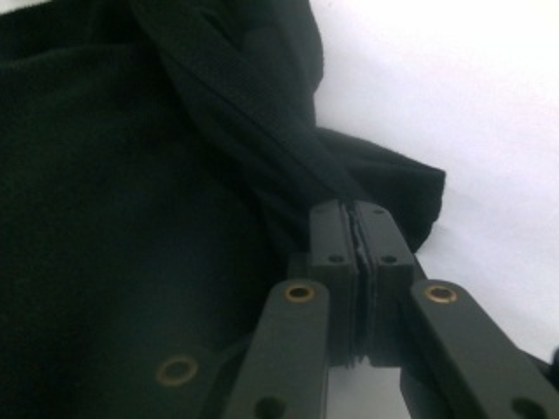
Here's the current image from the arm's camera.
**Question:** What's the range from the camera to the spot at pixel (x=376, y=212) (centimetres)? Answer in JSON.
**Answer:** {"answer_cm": 10.1}

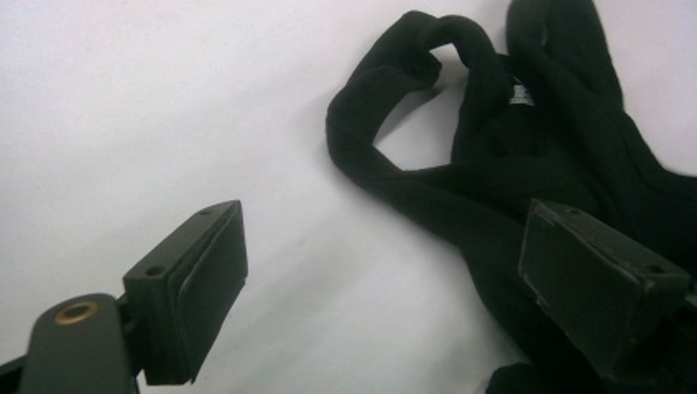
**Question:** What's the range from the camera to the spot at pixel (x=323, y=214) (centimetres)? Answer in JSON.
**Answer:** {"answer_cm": 16.2}

